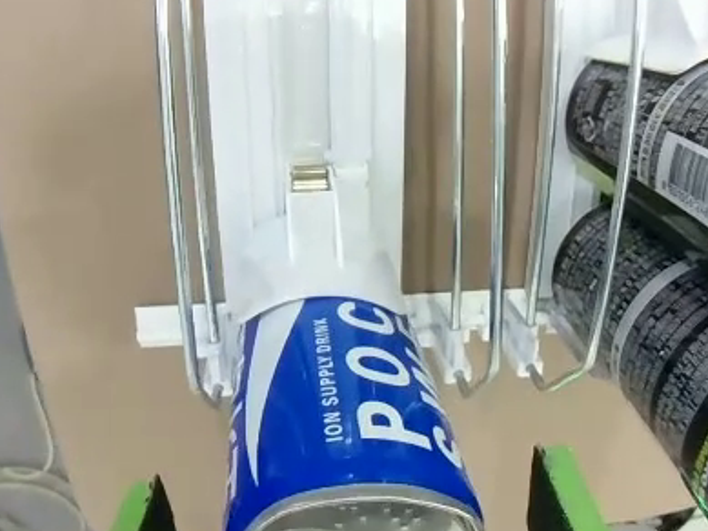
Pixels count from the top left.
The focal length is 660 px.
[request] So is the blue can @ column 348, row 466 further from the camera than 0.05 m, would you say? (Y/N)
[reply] Y.
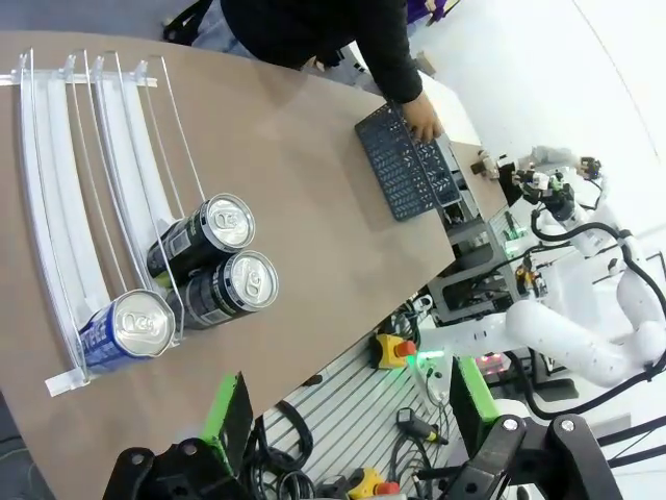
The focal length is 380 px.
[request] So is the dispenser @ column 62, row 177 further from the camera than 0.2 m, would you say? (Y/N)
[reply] Y.
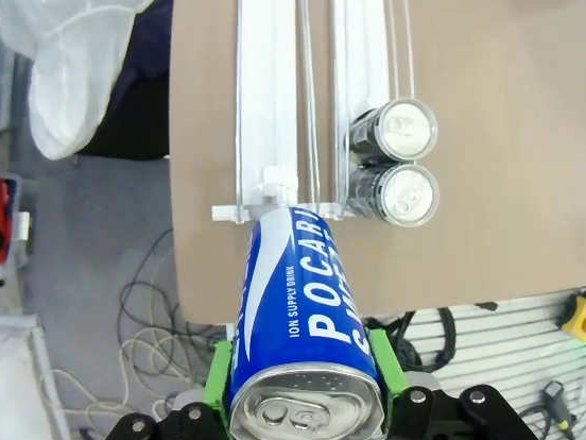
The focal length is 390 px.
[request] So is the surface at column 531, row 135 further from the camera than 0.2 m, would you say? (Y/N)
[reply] Y.
